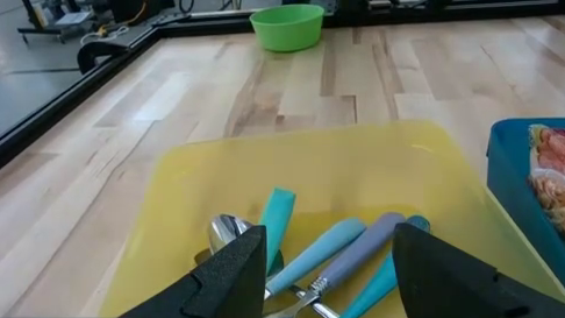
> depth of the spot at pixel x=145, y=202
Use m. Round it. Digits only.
0.21
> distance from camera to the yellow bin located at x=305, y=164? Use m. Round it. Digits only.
0.26
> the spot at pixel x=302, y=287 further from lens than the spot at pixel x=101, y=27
no
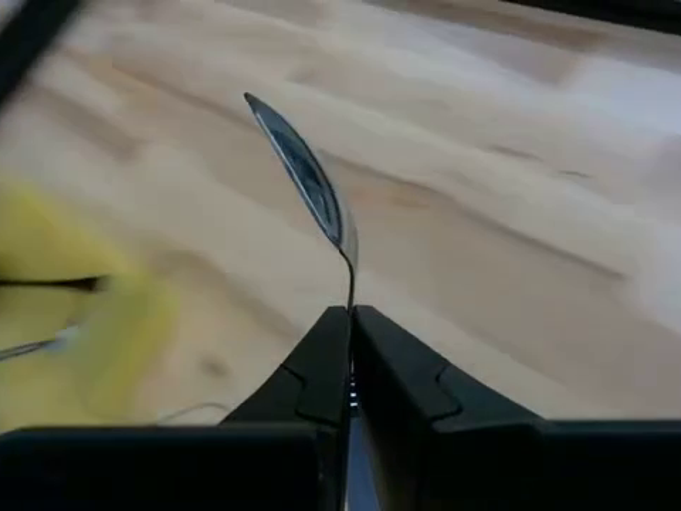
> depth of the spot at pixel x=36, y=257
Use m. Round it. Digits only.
0.34
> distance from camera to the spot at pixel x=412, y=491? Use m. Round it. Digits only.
0.07
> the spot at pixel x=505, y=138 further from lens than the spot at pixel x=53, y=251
no
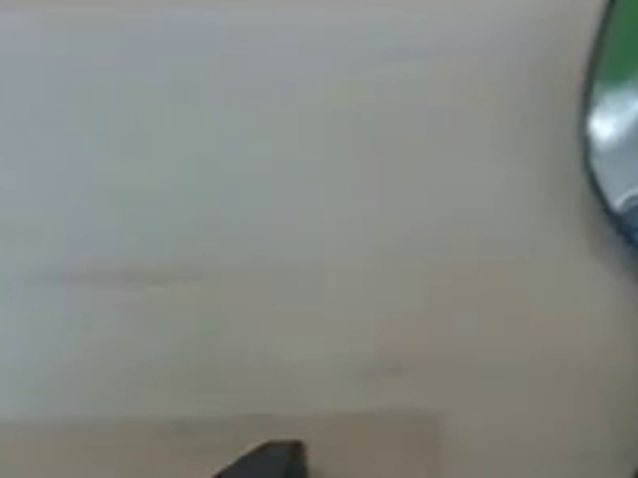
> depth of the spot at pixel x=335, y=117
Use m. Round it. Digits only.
0.12
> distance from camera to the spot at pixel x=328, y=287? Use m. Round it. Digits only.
0.12
